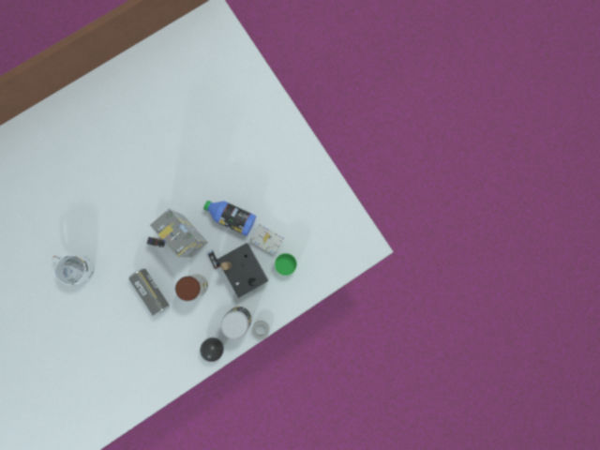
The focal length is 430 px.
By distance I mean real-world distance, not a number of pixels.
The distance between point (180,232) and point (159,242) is 0.136 metres.
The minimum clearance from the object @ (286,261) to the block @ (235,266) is 0.034 metres.
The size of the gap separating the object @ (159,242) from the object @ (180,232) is 0.023 metres.
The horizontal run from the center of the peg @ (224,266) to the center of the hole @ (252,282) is 0.081 metres.
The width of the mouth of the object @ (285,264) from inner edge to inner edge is 0.061 metres.
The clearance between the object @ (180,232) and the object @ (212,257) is 0.020 metres.
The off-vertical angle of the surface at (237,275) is 90°.
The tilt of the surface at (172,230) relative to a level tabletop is 0°.
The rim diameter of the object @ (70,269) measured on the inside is 0.078 metres.
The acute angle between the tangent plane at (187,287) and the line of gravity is 90°.
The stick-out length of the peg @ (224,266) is 0.063 metres.
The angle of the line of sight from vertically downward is 5°.
